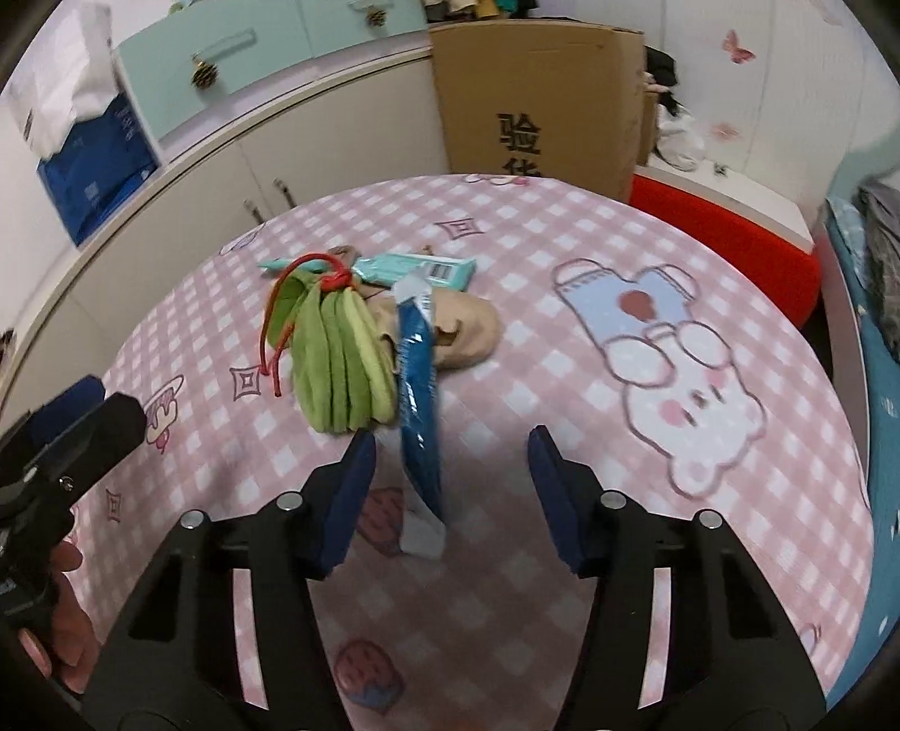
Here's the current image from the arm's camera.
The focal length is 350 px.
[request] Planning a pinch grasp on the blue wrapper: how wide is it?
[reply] The breadth of the blue wrapper is about 1.3cm.
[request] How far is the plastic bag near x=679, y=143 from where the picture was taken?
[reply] From the look of it, the plastic bag near x=679, y=143 is 77.7cm from the camera.
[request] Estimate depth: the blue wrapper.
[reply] The z-distance from the camera to the blue wrapper is 12.0cm.
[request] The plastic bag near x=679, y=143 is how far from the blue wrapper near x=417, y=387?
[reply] A string stretched from the blue wrapper near x=417, y=387 to the plastic bag near x=679, y=143 would measure 117.8cm.
